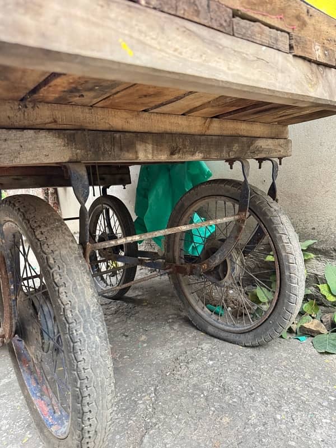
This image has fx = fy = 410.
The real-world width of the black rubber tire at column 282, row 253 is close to 2 feet.
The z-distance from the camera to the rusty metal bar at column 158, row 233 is 4 feet.
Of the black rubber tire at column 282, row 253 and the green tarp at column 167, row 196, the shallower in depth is the black rubber tire.
